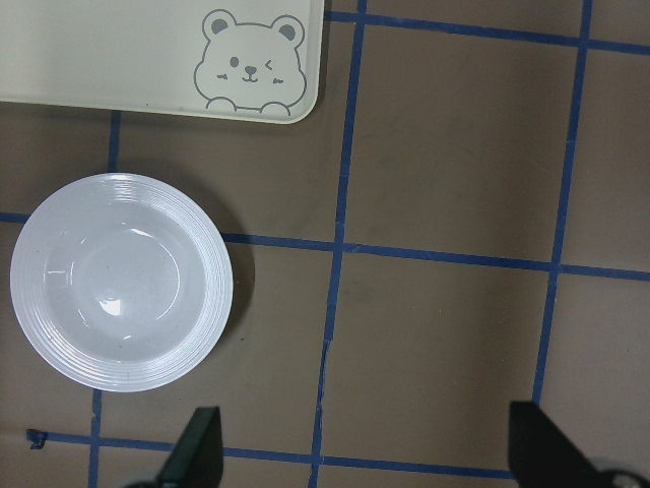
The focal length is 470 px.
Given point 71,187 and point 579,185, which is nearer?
point 71,187

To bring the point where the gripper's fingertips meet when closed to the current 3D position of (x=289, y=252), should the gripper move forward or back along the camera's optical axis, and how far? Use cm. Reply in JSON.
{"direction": "forward", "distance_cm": 35.1}

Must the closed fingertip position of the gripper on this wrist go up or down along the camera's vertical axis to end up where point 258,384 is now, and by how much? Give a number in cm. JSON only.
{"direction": "down", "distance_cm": 9.8}

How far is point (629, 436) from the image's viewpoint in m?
0.535

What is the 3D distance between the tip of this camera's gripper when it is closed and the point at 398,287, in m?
0.362

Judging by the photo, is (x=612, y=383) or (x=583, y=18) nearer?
(x=583, y=18)

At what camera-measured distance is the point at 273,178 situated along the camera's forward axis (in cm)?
50.4

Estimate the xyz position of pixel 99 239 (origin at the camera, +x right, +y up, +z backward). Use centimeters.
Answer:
(-23.9, 0.5, -49.4)

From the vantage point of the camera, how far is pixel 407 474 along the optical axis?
0.535 meters

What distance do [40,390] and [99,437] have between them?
8.3 centimetres

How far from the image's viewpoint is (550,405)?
531 mm

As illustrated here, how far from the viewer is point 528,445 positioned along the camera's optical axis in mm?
132

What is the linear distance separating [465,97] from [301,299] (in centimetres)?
27.8

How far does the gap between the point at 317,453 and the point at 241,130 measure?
365mm

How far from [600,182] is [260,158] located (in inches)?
14.48

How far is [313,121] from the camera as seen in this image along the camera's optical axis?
19.64 inches

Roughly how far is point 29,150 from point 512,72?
0.516 m

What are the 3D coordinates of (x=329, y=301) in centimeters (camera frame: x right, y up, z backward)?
(0.3, -6.3, -51.6)

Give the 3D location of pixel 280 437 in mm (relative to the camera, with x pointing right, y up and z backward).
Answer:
(-52, -216, -528)

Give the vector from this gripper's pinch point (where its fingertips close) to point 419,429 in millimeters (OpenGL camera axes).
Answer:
(92, -150, -370)

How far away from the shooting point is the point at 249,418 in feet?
1.724

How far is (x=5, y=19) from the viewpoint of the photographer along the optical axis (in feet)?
1.579

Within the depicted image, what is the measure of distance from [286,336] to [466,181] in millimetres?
257

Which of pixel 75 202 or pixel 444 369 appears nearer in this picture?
pixel 75 202

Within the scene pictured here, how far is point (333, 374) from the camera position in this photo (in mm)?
523
